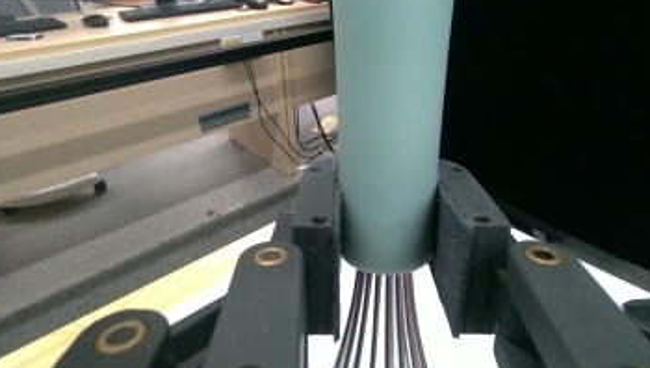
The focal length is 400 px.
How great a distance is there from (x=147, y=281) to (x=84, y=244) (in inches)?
14.50

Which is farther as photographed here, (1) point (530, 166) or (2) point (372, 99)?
(1) point (530, 166)

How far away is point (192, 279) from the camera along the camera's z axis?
535 millimetres

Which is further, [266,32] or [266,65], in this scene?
[266,65]

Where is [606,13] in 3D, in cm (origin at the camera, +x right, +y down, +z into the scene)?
(56.2, -33.9, 76.5)

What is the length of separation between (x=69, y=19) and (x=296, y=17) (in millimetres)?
804

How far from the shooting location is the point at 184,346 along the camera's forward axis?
0.217ft

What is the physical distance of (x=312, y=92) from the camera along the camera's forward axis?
176.8 cm

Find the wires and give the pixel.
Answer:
(374, 339)

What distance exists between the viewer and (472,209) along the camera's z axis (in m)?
0.08

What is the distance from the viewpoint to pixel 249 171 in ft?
6.42

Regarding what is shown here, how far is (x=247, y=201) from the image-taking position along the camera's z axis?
1.75 meters

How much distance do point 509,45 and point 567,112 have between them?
8.14 inches

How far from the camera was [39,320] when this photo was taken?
1.28 m

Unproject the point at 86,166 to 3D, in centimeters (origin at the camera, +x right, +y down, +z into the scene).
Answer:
(-78.7, -6.0, 135.4)

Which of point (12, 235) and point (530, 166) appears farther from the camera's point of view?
point (12, 235)

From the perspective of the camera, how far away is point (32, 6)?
1.74m

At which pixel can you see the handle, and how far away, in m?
(392, 103), 0.079 m

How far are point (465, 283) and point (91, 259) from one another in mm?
1684
